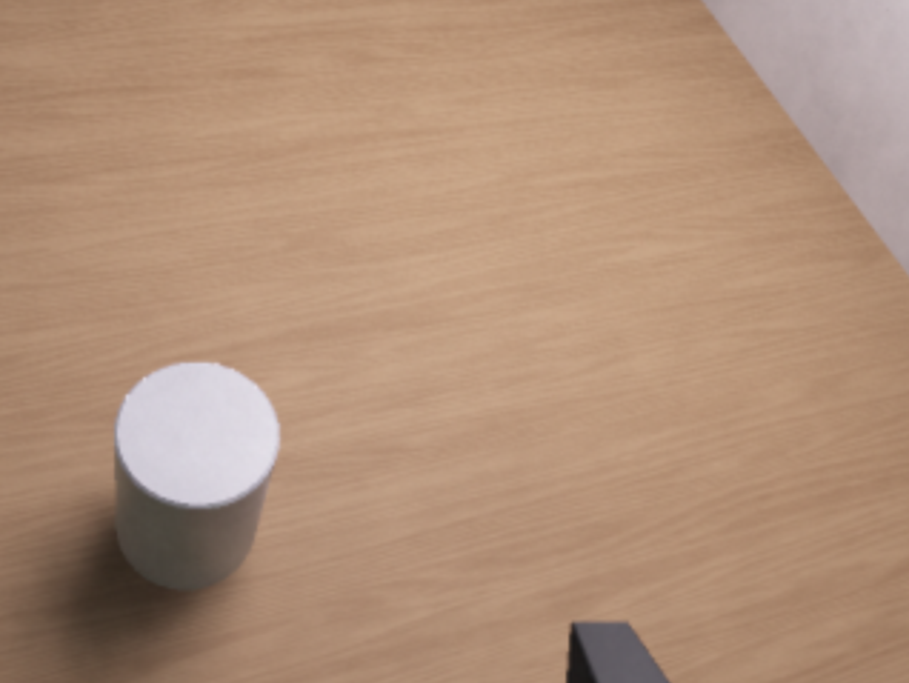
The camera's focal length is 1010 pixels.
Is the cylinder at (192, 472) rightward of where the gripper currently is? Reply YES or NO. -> NO
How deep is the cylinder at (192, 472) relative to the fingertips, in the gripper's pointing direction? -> around 17.6 centimeters
